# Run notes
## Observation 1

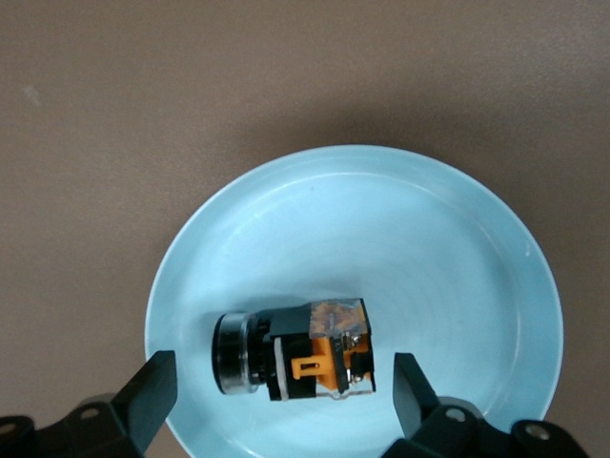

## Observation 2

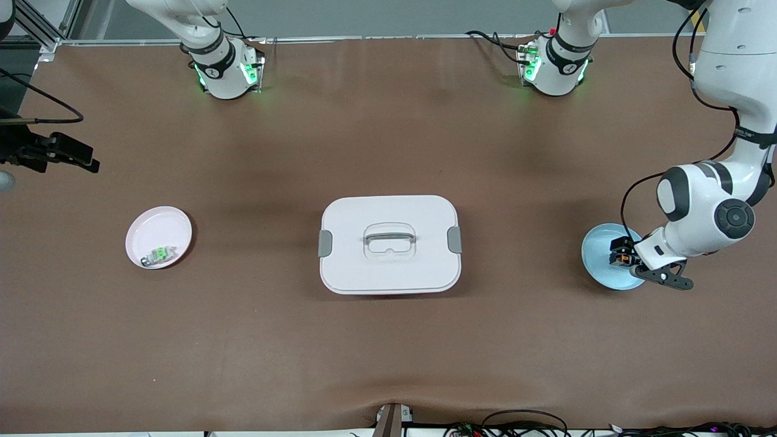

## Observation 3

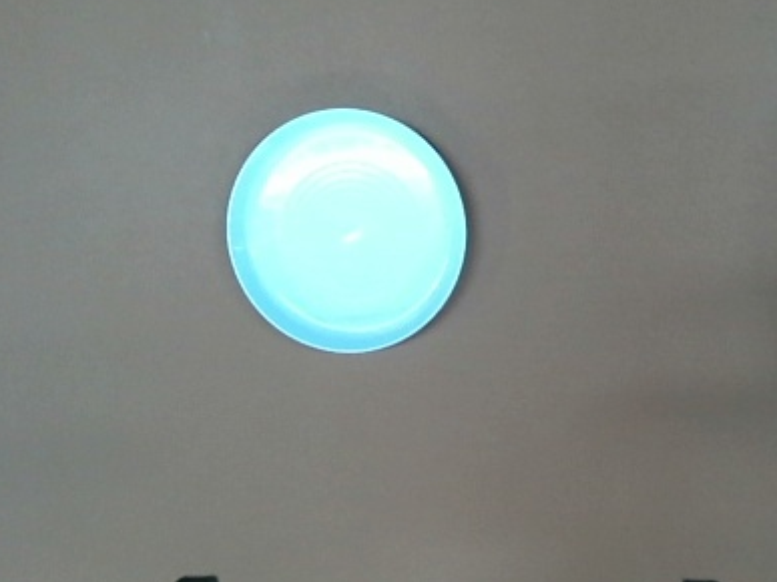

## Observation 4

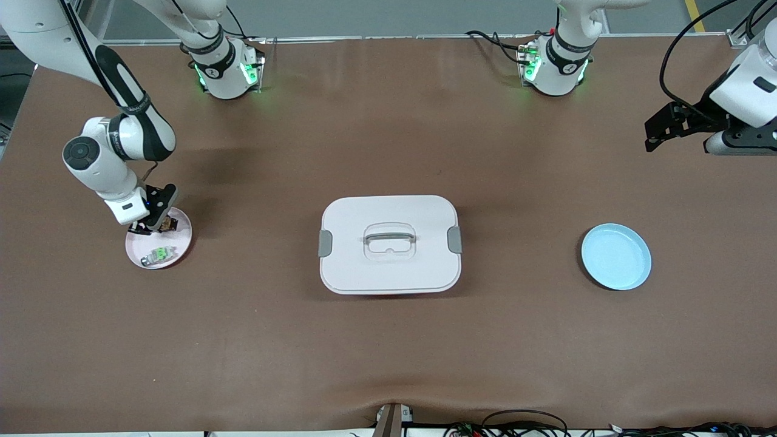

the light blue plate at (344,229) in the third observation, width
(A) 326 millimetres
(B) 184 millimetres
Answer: (B) 184 millimetres
